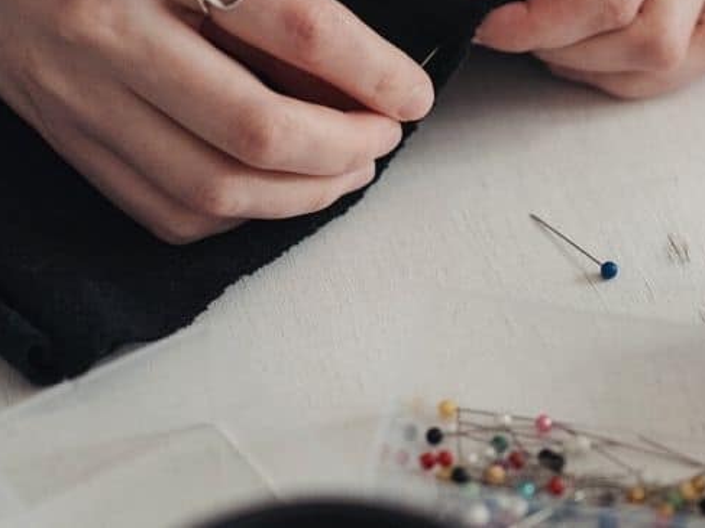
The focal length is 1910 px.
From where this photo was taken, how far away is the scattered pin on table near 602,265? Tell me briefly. Its depth is about 49.9 cm.
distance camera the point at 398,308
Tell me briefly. 48.4 cm.
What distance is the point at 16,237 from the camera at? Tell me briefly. The camera is 47.6 cm from the point at 16,237.
